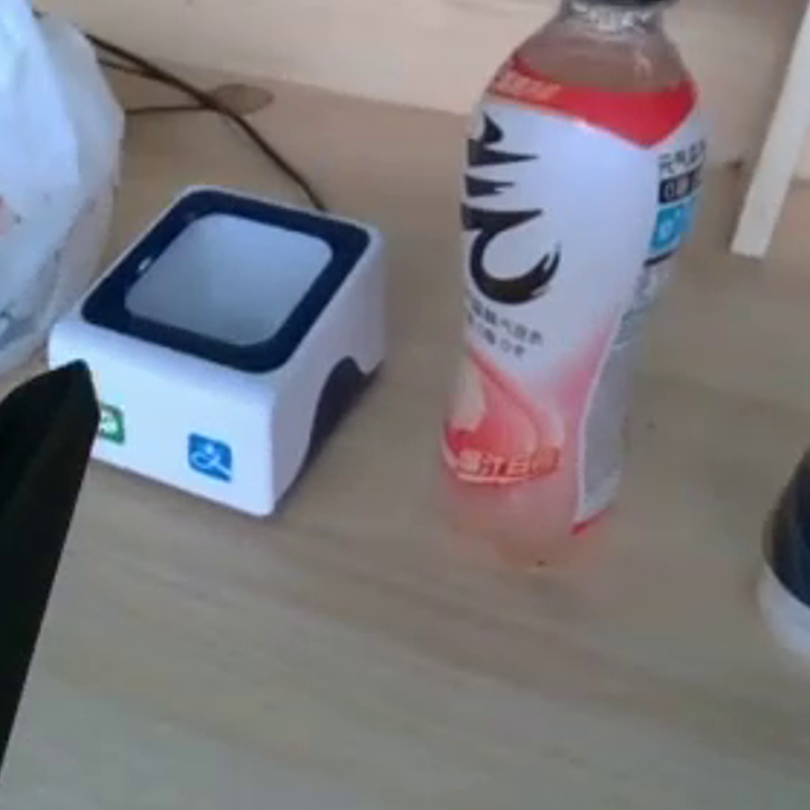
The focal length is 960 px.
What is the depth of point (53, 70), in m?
0.49
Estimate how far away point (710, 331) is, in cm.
46.5
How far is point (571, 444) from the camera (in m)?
0.30
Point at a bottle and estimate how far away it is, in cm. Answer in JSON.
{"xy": [585, 140], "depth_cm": 23.5}
